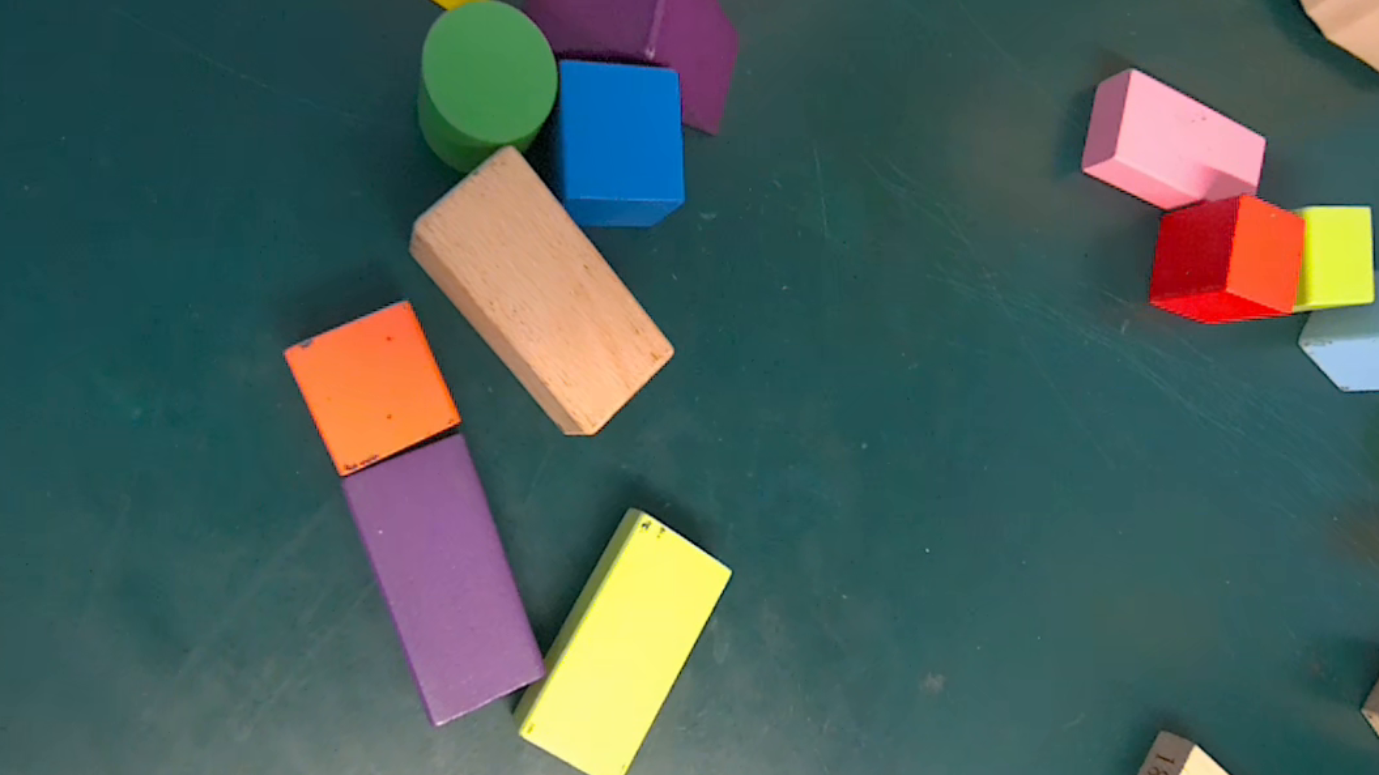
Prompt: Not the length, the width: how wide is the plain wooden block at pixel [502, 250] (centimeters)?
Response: about 3.2 cm

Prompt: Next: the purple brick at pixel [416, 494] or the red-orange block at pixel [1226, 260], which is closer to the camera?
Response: the purple brick

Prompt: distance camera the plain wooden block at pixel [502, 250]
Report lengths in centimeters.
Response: about 19.8 cm

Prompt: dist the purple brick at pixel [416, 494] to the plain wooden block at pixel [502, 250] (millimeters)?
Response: about 57 mm

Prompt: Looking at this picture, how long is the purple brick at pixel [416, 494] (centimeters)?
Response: about 5.9 cm

